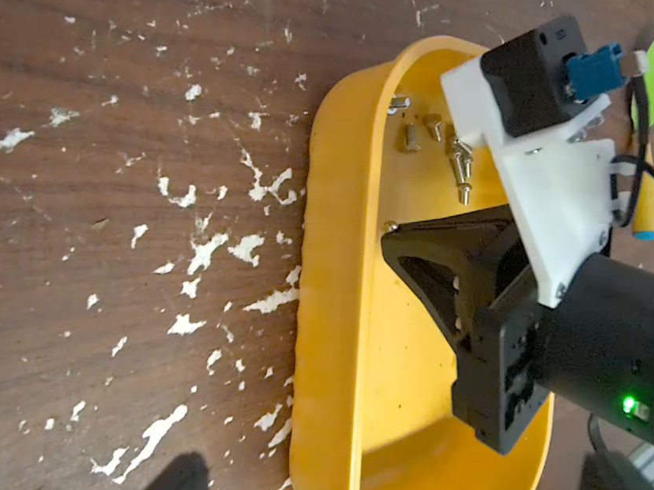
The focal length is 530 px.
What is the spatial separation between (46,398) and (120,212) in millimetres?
68

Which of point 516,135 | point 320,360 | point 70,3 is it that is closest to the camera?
point 516,135

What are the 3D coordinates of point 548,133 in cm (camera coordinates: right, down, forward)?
(7.7, -3.6, 17.3)

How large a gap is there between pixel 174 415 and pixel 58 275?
0.252 feet

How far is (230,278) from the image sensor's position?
256mm

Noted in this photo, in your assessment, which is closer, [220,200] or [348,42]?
[220,200]

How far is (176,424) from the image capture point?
0.820 ft

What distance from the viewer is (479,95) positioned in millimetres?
179

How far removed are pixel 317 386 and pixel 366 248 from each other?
0.071 meters

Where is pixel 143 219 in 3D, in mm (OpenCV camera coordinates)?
(-73, -11, 227)

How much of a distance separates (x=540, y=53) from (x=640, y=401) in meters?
0.113

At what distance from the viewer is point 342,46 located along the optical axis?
0.904 ft

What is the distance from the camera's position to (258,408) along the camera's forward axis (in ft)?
0.902

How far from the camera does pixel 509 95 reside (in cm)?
17.4

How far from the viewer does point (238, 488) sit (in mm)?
274

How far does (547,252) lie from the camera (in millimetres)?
187

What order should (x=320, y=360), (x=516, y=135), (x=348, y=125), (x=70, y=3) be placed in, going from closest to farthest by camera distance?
(x=516, y=135), (x=70, y=3), (x=348, y=125), (x=320, y=360)

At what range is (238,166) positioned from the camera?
249 mm

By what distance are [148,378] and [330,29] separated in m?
0.176

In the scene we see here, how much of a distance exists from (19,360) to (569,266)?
0.661 feet

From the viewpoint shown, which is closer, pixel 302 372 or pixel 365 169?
pixel 365 169

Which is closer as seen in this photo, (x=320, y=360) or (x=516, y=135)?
(x=516, y=135)

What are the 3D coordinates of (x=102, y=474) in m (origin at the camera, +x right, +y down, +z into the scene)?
(-0.086, 0.083, 0.234)
